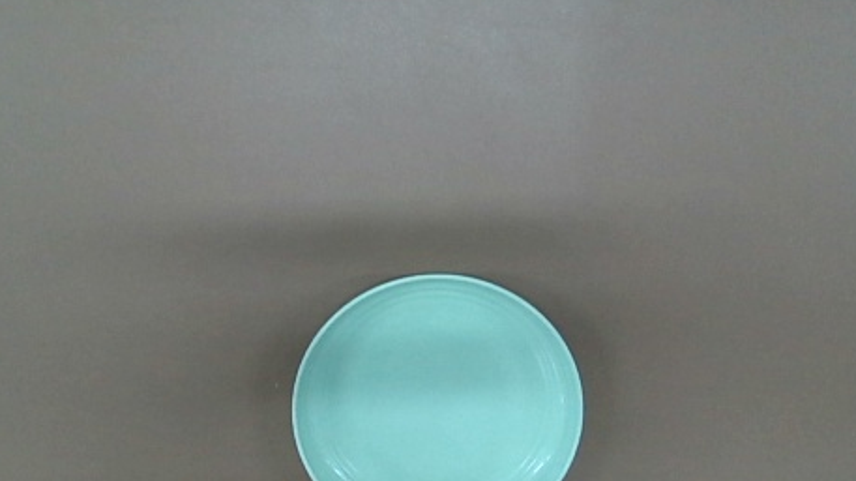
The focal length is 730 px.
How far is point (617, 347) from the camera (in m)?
0.512
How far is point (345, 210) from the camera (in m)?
0.494
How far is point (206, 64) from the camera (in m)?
0.475
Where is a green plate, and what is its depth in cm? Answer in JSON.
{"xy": [437, 390], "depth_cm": 51.3}
